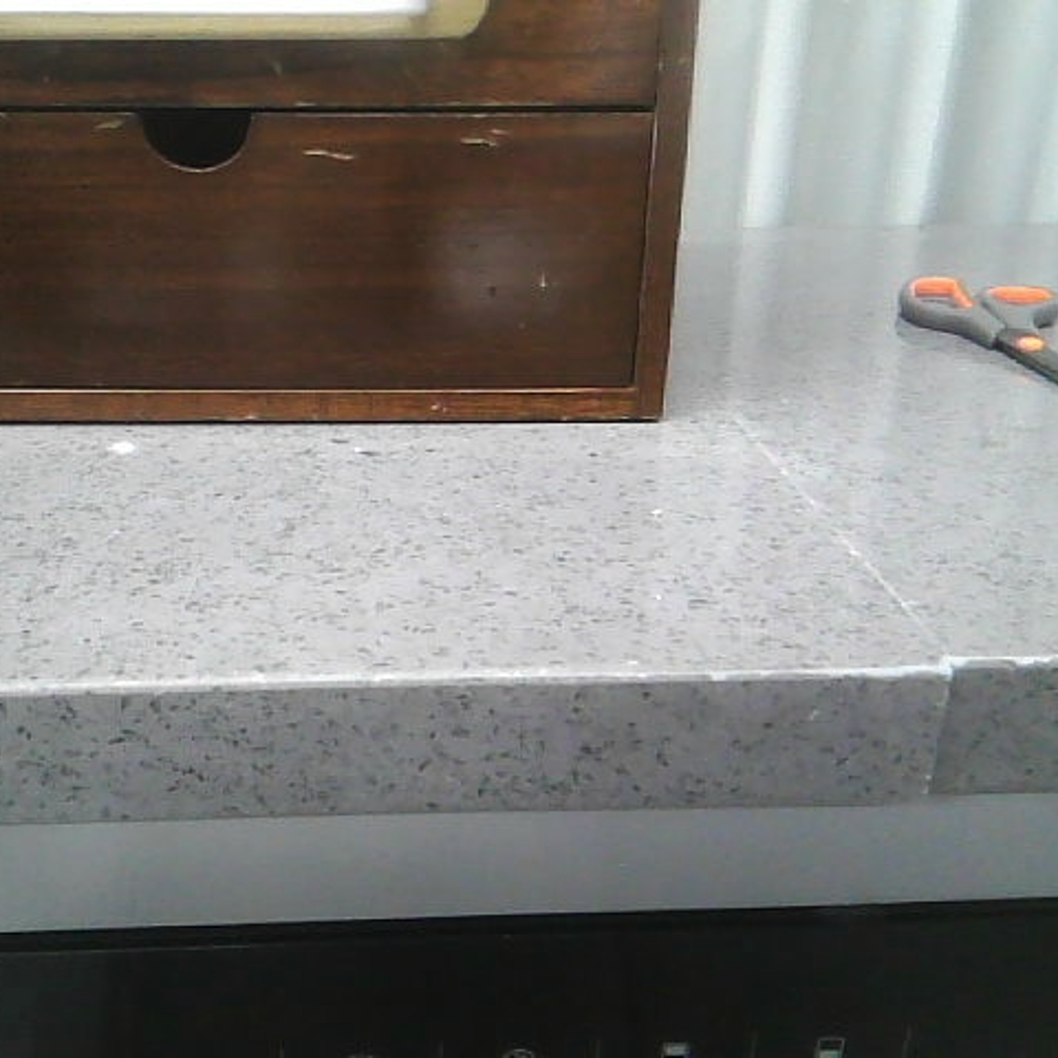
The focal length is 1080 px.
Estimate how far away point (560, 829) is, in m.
0.298
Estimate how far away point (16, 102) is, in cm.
37.7
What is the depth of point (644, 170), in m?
0.385
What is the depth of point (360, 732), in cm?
26.2
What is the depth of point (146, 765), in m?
0.263
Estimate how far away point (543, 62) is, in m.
0.373
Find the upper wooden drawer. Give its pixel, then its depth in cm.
(111, 54), 37.1 cm
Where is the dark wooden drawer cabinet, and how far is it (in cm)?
(12, 212), 39.2 cm
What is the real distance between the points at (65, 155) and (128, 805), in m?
0.238
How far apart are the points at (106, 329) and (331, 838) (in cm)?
21.5
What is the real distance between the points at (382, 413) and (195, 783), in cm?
19.2
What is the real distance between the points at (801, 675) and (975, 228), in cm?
82.8
